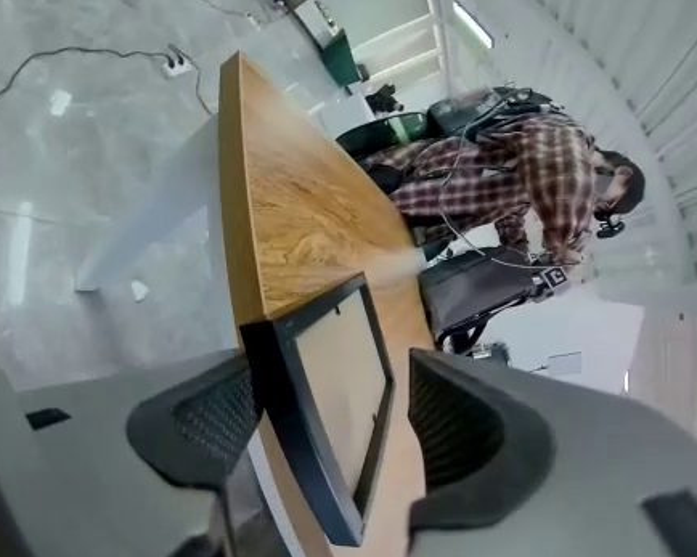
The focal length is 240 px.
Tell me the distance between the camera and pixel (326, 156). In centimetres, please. The camera depth at pixel (326, 156) is 25.5 centimeters.
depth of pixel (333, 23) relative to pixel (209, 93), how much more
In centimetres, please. Subtracting the depth of pixel (209, 93) from that of pixel (333, 23) gives 187.8 centimeters.
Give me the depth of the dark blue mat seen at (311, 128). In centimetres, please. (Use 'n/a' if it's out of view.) n/a
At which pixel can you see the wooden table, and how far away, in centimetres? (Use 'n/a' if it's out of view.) (291, 195), 16.7 centimeters
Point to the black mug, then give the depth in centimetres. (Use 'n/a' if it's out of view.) n/a
